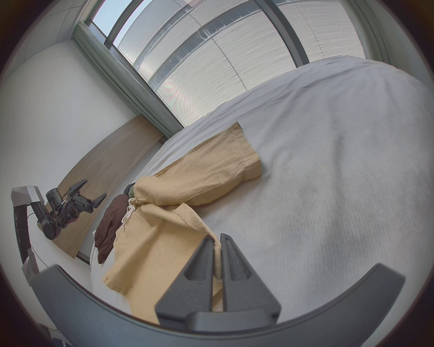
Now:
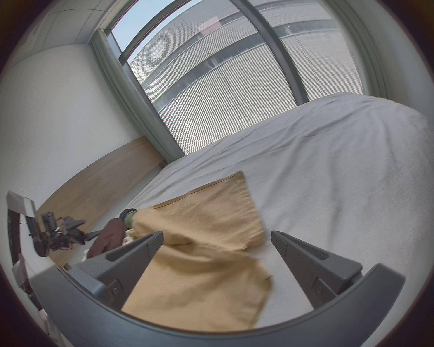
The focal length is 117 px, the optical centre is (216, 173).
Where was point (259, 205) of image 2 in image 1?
[256, 145]
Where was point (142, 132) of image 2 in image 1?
[138, 111]
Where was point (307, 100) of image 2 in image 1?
[307, 62]
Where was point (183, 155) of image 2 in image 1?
[182, 128]
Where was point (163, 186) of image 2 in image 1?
[163, 157]
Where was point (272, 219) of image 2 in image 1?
[269, 154]
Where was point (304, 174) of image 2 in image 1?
[302, 114]
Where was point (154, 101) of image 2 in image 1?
[147, 81]
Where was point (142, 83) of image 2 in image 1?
[132, 63]
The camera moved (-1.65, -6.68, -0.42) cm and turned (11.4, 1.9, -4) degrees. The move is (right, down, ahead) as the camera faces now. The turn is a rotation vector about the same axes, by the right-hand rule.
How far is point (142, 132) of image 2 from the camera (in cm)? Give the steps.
Match in image 1: (138, 111)
Lens distortion: too large to triangulate
Estimated depth ~ 123.1 cm
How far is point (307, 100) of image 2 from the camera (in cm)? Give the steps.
Match in image 1: (307, 62)
Lens distortion: too large to triangulate
Estimated depth ~ 72.5 cm
